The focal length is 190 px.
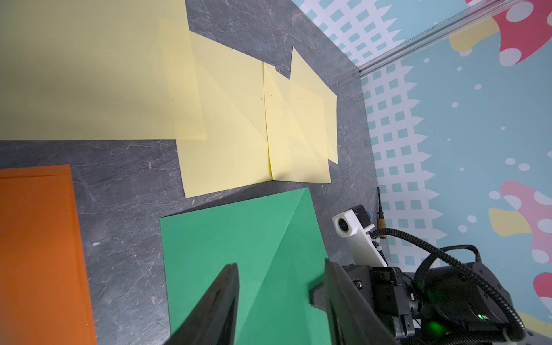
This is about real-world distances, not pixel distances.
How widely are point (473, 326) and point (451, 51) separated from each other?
0.73m

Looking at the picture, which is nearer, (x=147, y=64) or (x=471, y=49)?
(x=147, y=64)

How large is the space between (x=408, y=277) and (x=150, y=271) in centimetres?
30.7

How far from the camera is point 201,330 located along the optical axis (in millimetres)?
59

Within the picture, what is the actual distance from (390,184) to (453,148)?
20.9 centimetres

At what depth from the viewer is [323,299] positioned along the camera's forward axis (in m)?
0.24

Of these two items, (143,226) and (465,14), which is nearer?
(143,226)

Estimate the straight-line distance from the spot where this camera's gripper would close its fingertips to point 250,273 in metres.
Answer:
0.14

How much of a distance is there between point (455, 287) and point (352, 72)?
2.077 ft

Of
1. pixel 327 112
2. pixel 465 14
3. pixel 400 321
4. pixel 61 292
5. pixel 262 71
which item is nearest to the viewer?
pixel 61 292

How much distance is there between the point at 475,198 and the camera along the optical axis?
1.860 feet

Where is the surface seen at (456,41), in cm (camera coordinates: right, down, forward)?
(56.1, -37.2, 60.5)

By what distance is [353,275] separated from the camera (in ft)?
0.84

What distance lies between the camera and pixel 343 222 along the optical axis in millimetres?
303

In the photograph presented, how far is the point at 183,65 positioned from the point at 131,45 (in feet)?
0.16

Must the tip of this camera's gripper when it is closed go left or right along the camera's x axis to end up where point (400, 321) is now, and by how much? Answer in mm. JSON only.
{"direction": "right", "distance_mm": 142}

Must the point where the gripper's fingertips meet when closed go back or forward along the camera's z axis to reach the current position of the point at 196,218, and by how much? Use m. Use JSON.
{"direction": "forward", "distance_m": 0.112}

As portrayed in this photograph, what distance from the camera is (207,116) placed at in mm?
236

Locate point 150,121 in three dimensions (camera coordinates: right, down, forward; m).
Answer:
(-0.127, -0.042, 0.189)

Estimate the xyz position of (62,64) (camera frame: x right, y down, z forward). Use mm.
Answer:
(-171, -76, 151)

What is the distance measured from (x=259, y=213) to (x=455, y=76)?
752mm

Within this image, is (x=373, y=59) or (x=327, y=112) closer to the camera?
(x=327, y=112)

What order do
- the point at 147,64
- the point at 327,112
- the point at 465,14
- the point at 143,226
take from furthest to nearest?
the point at 465,14
the point at 327,112
the point at 147,64
the point at 143,226

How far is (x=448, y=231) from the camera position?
1.987 feet

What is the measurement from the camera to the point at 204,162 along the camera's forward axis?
0.735ft

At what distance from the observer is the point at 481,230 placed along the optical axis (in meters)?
0.56

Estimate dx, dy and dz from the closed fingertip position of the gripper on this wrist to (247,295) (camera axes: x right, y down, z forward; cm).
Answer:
(-3.4, 8.0, 11.5)
